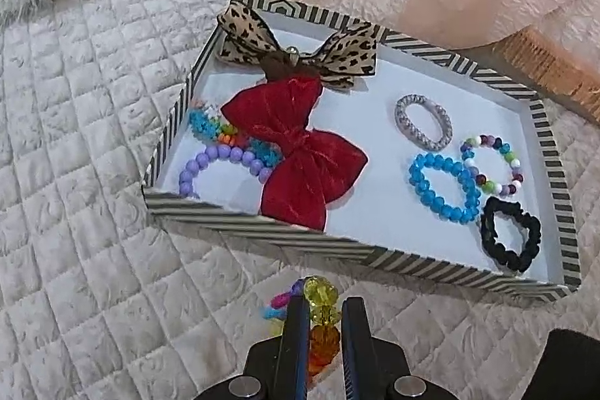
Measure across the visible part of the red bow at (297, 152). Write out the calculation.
Actual size ≈ 9.8 cm
Edges: (263, 83), (326, 210)
Size in the image = √((326 - 263)² + (210 - 83)²) = 142 px
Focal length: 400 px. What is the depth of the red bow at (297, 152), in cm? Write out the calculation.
Distance = focal length × actual size / size in the image = 400 × 9.8 / 142 = 27.6 cm
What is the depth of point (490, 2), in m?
0.35
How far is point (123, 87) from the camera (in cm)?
29.5
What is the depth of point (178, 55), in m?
0.32
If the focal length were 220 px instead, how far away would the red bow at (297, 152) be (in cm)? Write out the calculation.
Distance = focal length × actual size / size in the image = 220 × 9.8 / 142 = 15.2 cm
